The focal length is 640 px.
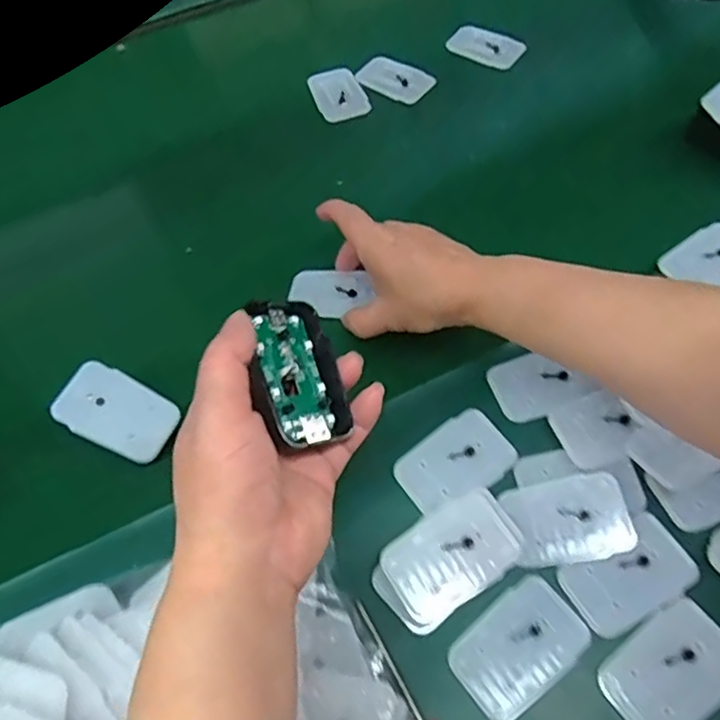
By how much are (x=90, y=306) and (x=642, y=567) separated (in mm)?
702

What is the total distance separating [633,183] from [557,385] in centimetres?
33.2

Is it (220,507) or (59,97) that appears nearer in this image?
(220,507)

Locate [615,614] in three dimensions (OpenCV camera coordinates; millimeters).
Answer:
(137, 137, 344)

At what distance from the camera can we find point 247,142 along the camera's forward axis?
842 mm

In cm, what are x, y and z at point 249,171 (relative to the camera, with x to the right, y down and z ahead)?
(-14.7, -24.9, 84.8)

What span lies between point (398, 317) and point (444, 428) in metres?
0.076

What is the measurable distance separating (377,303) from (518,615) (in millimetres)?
200

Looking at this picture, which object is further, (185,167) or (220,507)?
(185,167)

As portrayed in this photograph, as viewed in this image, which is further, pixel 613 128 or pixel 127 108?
pixel 127 108

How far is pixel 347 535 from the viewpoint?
37.9 centimetres

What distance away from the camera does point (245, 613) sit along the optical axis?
0.748 ft

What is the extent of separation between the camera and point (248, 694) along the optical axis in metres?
0.216

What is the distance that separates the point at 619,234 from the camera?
65.3 centimetres

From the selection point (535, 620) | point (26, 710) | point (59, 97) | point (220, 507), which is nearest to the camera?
point (220, 507)

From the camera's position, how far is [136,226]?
33.06 inches

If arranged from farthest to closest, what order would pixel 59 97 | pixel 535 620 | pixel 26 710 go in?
pixel 59 97
pixel 535 620
pixel 26 710

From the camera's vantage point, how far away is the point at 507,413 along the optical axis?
40.9cm

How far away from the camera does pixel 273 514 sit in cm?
24.3

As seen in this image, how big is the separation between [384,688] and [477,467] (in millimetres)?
140

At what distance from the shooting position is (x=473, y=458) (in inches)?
15.55

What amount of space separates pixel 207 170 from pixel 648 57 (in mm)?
535

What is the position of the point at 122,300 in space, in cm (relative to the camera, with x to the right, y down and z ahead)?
(-30.7, -7.7, 82.7)
